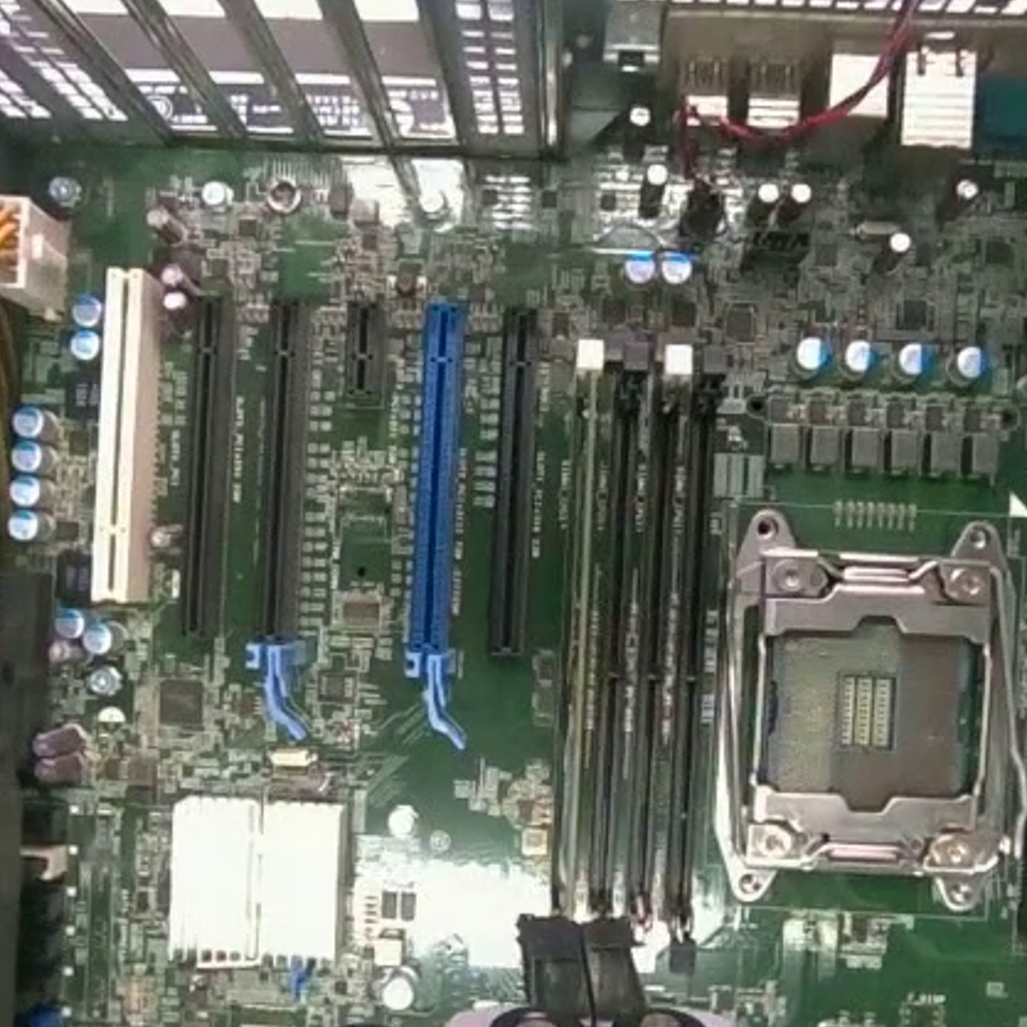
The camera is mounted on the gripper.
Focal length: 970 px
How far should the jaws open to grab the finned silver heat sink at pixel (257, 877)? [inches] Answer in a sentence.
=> Width-wise, the finned silver heat sink at pixel (257, 877) comes in at 1.8 in.
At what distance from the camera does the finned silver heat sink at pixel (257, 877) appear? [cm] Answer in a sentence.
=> The finned silver heat sink at pixel (257, 877) lies at roughly 25.3 cm from the camera.
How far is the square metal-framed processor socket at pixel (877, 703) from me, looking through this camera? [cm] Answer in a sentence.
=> The estimated depth of the square metal-framed processor socket at pixel (877, 703) from the camera is 25.4 cm.
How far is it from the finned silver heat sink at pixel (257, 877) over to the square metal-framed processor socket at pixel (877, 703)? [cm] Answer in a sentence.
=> In the real scene, the finned silver heat sink at pixel (257, 877) and the square metal-framed processor socket at pixel (877, 703) are separated by 16.9 cm, point to point.
